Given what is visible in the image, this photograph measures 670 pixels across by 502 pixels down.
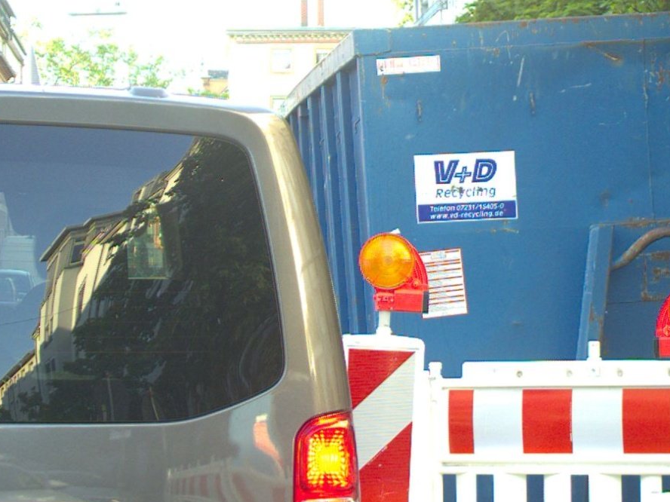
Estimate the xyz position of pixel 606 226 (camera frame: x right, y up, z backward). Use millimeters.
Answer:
(1195, 106, -11405)

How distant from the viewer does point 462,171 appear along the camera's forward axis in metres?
11.3

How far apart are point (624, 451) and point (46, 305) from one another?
17.1 ft

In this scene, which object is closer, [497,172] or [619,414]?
[619,414]

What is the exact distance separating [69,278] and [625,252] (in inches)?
252

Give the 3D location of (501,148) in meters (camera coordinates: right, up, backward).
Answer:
(0.73, 0.45, -11.38)

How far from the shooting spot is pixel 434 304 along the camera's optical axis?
36.7 ft

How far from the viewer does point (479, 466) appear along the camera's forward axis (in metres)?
9.69

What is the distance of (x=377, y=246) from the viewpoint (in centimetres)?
1225

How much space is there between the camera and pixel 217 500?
5.03 m

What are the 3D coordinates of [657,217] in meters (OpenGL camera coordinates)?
(1.42, 0.15, -11.39)

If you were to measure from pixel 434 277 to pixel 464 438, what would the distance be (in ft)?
4.68

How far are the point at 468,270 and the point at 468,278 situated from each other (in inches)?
1.4

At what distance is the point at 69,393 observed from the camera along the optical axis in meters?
5.08

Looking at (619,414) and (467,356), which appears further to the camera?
(467,356)

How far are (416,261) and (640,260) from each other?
3.24 ft

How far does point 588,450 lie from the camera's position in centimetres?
998

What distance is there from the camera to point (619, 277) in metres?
11.1

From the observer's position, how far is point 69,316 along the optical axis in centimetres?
506

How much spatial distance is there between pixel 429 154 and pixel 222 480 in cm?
636
